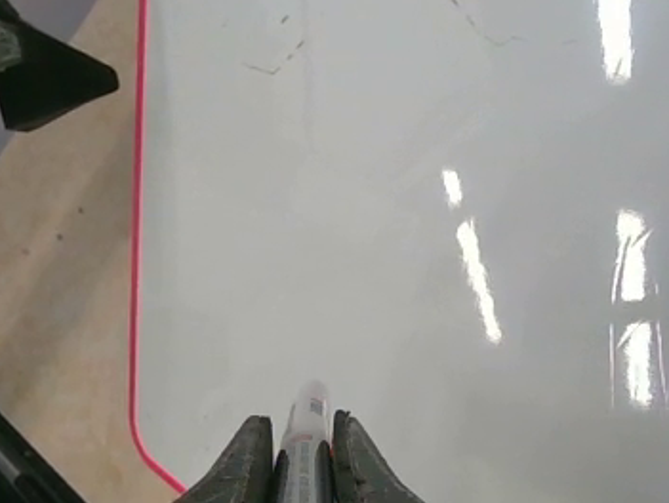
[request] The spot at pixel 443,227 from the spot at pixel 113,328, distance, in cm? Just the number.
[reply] 34.8
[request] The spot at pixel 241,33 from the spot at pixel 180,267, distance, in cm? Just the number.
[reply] 10.7
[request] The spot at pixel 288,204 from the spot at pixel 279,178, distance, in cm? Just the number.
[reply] 1.1
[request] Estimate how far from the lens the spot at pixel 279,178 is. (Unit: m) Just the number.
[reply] 0.293
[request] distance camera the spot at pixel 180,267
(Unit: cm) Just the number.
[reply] 34.2
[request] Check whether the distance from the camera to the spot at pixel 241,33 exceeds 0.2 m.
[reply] yes
